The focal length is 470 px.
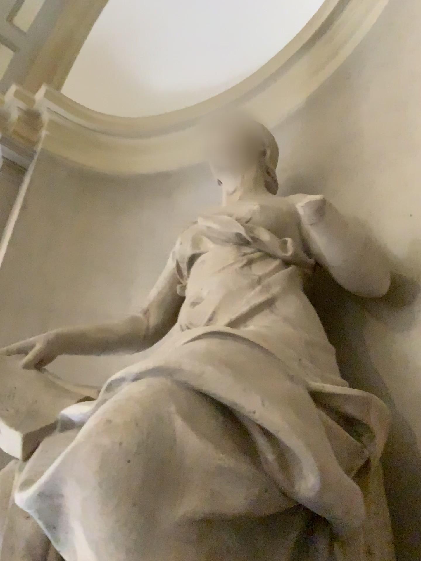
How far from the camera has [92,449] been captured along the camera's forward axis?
0.94 meters

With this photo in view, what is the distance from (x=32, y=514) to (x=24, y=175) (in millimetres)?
3022

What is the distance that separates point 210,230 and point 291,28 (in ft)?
8.32

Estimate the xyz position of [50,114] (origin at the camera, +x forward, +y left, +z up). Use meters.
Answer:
(3.88, 1.32, 1.36)

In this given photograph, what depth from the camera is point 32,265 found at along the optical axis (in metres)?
3.20

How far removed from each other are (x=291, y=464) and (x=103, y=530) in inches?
16.5

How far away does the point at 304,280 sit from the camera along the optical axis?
2389mm

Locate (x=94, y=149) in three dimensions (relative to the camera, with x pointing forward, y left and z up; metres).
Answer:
(3.92, 0.97, 1.08)

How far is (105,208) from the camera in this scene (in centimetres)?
367

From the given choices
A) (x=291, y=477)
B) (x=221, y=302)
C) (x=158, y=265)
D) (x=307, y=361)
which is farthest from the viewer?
(x=158, y=265)

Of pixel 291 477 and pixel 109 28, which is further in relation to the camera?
pixel 109 28

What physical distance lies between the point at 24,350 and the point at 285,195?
1.80 metres

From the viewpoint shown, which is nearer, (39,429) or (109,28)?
(39,429)

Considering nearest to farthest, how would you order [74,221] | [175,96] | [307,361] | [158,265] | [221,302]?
[307,361], [221,302], [158,265], [74,221], [175,96]

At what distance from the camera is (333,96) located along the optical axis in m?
3.00

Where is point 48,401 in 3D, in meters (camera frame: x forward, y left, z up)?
(1.61, 0.56, -0.42)

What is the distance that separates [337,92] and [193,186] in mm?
1276

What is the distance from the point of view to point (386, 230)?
7.27 ft

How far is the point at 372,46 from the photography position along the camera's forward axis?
2.77 m

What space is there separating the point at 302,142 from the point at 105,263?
1.60 meters

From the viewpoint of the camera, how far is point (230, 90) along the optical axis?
12.9 feet

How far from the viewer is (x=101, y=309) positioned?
10.4 ft

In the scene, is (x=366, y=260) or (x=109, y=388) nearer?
(x=109, y=388)
